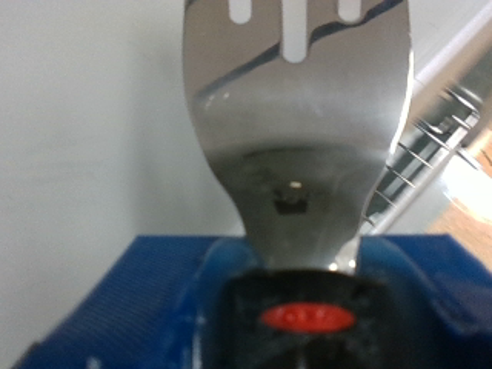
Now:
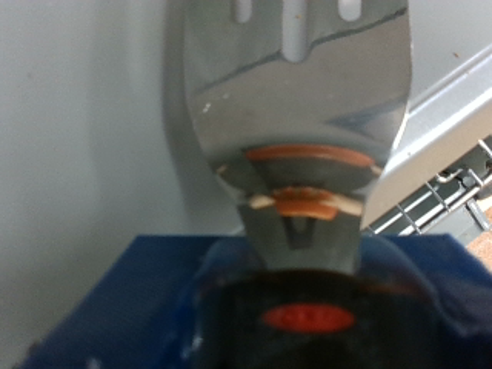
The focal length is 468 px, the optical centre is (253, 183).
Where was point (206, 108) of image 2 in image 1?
moved
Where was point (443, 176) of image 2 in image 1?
[435, 127]
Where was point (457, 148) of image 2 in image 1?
[440, 76]
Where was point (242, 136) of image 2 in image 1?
moved
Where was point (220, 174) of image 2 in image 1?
moved
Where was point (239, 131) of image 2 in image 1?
moved
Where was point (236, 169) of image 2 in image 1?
moved
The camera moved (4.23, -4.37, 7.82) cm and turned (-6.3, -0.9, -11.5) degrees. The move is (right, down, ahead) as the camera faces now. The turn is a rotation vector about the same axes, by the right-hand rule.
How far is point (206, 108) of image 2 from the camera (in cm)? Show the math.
In image 1: it moved, so can't triangulate
Depth: about 9.6 cm
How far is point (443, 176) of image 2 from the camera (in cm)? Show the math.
In image 1: (435, 127)
Lens distortion: small
Without the rotation = (435, 127) rotated by (6.3, 0.9, 11.5) degrees = (459, 113)
Shift in y = 113 - 176 = -63 px
Pixels from centre = 113 - 183 = -70 px
Depth = (focal length * move down - pixels from centre * move ahead) / shift = (468 * (-4.37) - (-70) * 7.82) / (-63) = (-2045.16 - (-547.4)) / (-63) = -1497.76 / (-63) = 23.8 cm
